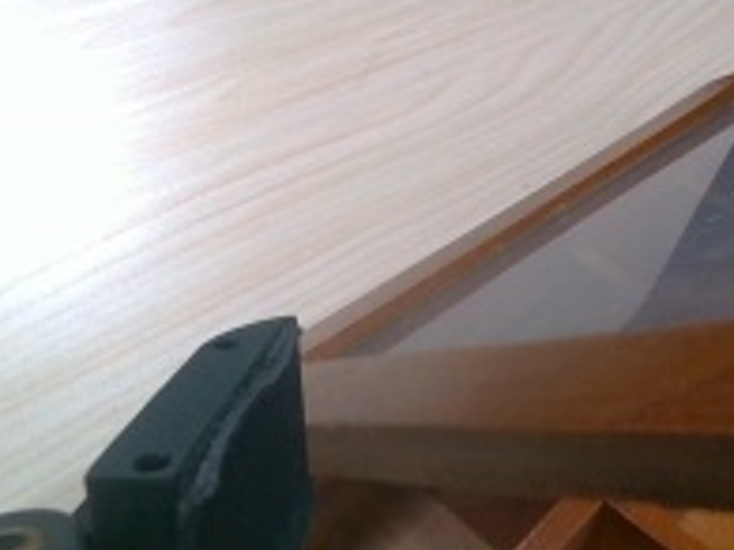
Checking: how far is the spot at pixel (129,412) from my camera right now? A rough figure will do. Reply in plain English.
That's 248 millimeters.
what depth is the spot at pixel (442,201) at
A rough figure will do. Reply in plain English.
It's about 339 millimeters away.
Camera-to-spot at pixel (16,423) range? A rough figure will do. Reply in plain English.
242 millimeters from the camera.
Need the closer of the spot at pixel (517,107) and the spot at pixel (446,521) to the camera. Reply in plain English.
The spot at pixel (446,521) is in front.
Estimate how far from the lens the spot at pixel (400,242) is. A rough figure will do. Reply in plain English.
Roughly 319 millimeters from the viewpoint.
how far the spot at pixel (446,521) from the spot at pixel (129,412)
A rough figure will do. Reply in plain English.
Close to 98 millimeters.
